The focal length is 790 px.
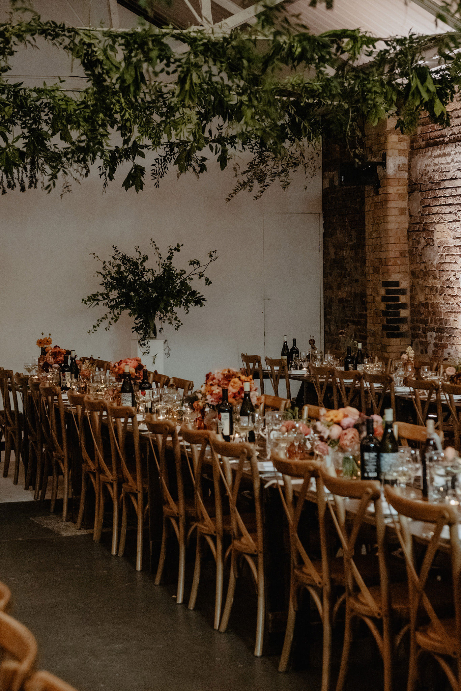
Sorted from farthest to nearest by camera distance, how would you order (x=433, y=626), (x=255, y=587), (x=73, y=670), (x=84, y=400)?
(x=84, y=400) → (x=255, y=587) → (x=73, y=670) → (x=433, y=626)

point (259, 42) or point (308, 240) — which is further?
point (308, 240)

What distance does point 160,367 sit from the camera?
10422mm

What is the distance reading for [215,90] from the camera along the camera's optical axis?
5512mm

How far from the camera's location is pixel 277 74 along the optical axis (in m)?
5.68

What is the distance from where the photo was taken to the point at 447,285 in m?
9.06

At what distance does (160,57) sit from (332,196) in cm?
691

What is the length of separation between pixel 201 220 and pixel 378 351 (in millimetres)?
3267

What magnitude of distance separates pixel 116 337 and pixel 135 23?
444cm

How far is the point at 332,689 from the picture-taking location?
337 centimetres

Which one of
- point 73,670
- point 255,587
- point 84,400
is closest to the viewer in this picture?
point 73,670

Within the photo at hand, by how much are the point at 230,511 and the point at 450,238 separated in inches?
230

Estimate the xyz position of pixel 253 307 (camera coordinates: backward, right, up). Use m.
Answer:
(-11.67, 0.33, 0.56)

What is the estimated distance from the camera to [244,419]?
4719mm

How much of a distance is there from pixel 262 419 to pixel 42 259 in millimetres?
6553

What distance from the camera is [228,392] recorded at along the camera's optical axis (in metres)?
4.72

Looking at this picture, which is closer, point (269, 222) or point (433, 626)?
point (433, 626)

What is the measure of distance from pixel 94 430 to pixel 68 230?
18.8 feet

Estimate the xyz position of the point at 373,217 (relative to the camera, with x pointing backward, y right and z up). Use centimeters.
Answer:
(-1002, 182, 162)

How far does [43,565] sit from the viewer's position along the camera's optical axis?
5.07 m

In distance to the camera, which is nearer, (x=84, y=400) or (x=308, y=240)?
(x=84, y=400)

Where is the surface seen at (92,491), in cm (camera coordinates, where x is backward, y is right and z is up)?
(-596, -104, -110)

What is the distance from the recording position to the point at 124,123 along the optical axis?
5738 mm
